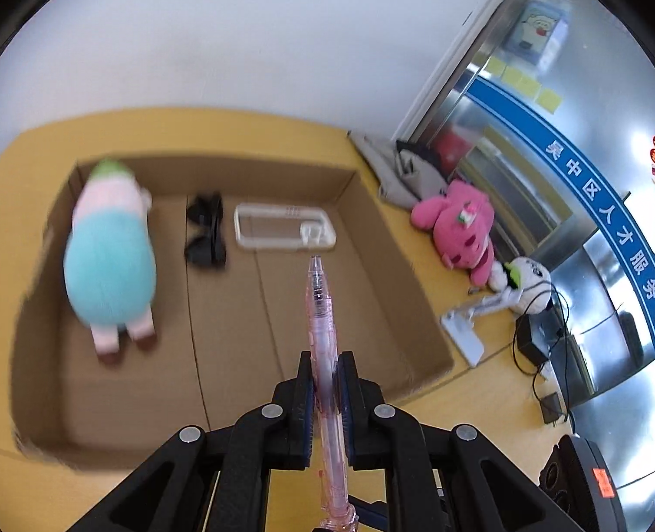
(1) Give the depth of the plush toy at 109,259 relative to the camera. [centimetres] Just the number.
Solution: 15.4
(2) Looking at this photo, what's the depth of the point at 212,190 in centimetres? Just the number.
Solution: 35.7
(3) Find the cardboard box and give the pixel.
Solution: 388,259
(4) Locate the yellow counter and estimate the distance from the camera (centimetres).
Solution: 479,406, 33.0 centimeters
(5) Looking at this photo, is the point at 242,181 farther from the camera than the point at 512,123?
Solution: no
